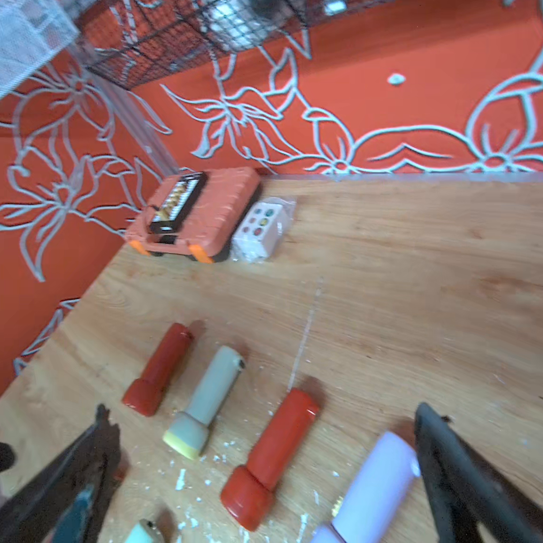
shift to point the gripper at the matte lilac flashlight located at <376, 492>: right by 90mm, then down by 192mm
Image up/down needed from the gripper's centerline for the red flashlight located at <248, 492>: down
side offset from the jaws to the red flashlight located at <248, 492>: left by 17mm
the matte lilac flashlight located at <376, 492> approach depth from the jaw tips: 89mm
end effector to the red flashlight located at <248, 492> axial: 108mm
